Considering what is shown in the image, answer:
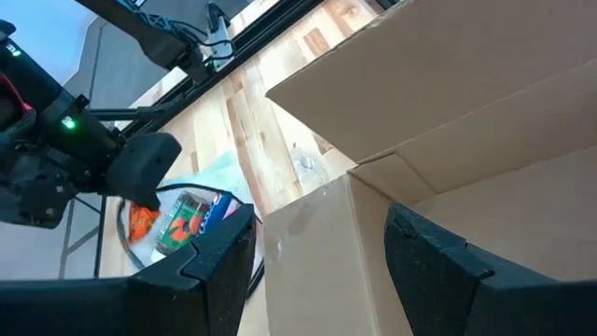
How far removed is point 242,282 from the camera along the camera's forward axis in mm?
85

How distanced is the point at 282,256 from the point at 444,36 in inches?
8.68

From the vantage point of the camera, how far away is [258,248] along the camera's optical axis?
0.443m

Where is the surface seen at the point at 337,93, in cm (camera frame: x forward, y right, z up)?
(18.6, 2.5, 4.6)

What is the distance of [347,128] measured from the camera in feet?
0.707

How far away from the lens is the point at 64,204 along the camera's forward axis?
0.258 metres

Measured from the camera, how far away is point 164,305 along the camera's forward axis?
0.044 meters

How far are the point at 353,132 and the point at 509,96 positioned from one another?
4.17 inches

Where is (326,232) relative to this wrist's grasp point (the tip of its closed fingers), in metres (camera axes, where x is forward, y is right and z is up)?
(0.149, 0.014, -0.036)

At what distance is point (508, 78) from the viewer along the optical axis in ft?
0.617

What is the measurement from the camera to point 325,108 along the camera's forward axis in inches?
7.74

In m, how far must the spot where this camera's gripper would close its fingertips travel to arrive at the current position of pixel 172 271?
0.061

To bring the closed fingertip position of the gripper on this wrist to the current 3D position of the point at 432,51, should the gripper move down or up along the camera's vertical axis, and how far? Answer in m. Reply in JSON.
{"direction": "up", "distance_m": 0.083}

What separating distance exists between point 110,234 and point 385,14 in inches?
28.09

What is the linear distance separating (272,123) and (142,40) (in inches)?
10.96

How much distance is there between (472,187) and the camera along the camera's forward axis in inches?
12.48

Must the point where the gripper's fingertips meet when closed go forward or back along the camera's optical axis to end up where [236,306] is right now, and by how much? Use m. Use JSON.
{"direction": "back", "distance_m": 0.030}

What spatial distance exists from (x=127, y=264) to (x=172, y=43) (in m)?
0.431

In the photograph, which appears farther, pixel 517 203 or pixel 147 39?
pixel 147 39

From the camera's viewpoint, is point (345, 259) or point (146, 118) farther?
point (146, 118)

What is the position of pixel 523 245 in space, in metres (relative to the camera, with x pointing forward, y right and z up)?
(0.277, 0.210, -0.071)

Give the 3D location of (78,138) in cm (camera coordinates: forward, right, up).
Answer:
(26.5, -19.2, 2.6)

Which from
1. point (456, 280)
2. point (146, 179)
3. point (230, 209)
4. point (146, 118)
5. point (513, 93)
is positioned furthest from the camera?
point (146, 118)

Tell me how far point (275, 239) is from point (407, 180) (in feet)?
0.462

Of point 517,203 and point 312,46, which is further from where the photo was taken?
point 312,46

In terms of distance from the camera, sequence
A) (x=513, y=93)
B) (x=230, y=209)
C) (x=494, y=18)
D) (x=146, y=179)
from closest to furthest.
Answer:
(x=494, y=18)
(x=513, y=93)
(x=146, y=179)
(x=230, y=209)

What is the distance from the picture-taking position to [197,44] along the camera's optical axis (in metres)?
0.617
